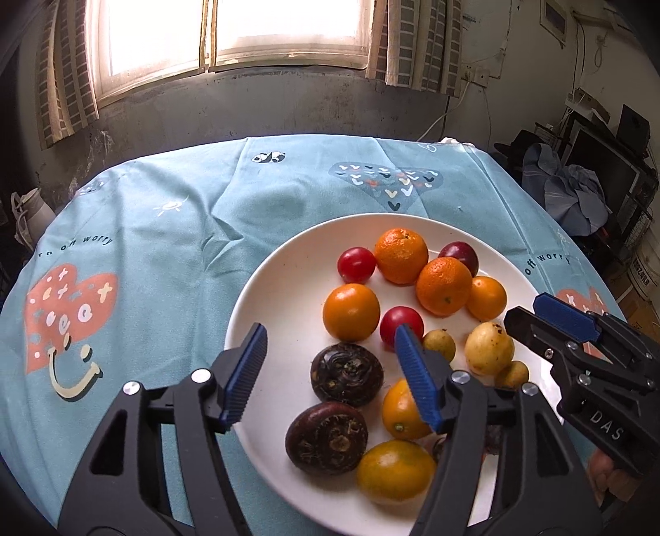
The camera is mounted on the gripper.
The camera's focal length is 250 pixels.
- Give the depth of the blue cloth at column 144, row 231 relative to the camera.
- Somewhere near 218 mm.
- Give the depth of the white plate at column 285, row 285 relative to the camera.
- Somewhere near 179 mm.
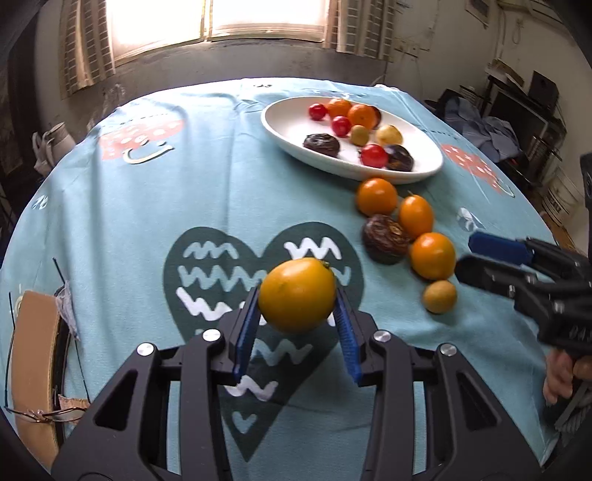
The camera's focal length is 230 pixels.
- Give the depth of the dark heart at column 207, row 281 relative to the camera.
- Somewhere near 145 mm.
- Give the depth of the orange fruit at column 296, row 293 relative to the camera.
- Somewhere near 98 mm.
